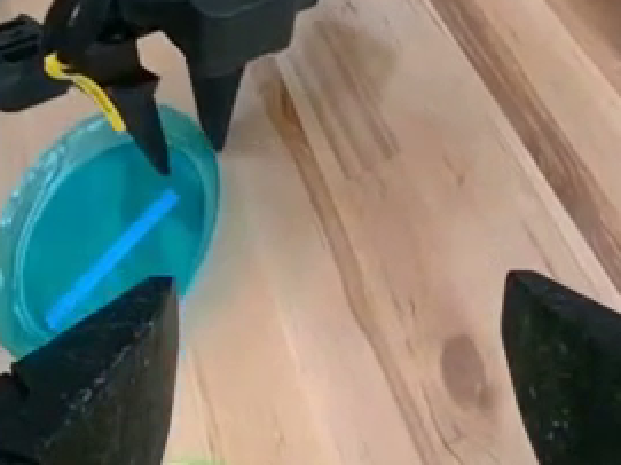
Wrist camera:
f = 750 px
The camera's distance to the point at (x=10, y=276) is greater than its distance to the point at (x=264, y=273) by 7.0 centimeters.
The camera's distance to the point at (x=340, y=136) is greater than its distance to the point at (x=193, y=5) by 9.4 centimeters.
The point at (x=443, y=456) appears at a camera distance of 29.0 centimeters.
From the viewpoint of this photo, the point at (x=269, y=175) is 38.0 centimeters away.
The camera's distance to the point at (x=289, y=351) comes out to 33.5 centimeters.
Measured point to point, the point at (x=10, y=276) and the point at (x=269, y=175) are 17.0 centimeters apart.
Measured in 3D, the distance from the point at (x=264, y=273) to the point at (x=443, y=456) is 11.8 centimeters.
